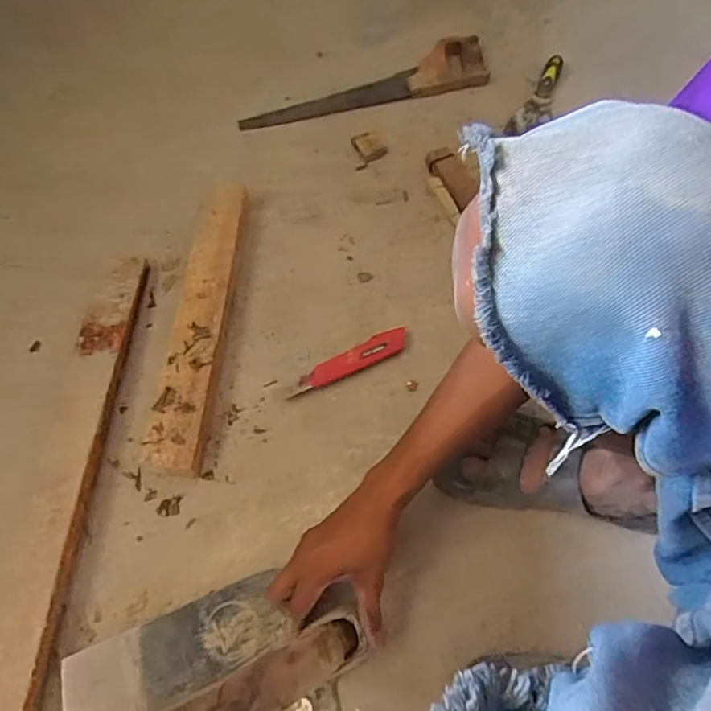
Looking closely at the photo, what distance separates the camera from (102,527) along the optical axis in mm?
583

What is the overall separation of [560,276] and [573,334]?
1.16 inches

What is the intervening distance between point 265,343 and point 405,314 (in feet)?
0.613

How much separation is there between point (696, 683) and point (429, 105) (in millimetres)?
880

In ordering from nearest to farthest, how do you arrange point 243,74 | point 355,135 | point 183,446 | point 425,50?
point 183,446, point 355,135, point 425,50, point 243,74

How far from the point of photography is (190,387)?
0.622m

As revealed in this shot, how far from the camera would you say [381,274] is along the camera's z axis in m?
0.743

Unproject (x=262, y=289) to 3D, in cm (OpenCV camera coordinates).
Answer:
(-12.5, -8.9, 73.1)

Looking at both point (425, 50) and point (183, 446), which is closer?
point (183, 446)

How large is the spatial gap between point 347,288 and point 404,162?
0.241 m

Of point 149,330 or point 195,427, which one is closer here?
point 195,427

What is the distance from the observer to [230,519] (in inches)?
23.16

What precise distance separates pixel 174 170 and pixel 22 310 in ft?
0.987

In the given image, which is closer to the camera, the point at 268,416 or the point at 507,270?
the point at 507,270

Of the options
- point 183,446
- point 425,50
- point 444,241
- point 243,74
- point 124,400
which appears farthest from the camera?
point 243,74

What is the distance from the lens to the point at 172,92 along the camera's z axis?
3.219 ft

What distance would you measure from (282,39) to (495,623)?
1118 millimetres

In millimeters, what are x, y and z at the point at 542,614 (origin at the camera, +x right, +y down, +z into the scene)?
(185, 255, 536)

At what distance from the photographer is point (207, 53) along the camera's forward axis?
99.4cm

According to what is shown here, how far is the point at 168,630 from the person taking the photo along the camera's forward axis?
525 mm

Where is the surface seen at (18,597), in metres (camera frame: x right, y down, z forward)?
(-0.325, 0.233, 0.524)

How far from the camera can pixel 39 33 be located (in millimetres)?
968

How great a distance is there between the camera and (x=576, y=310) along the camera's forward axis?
0.204m
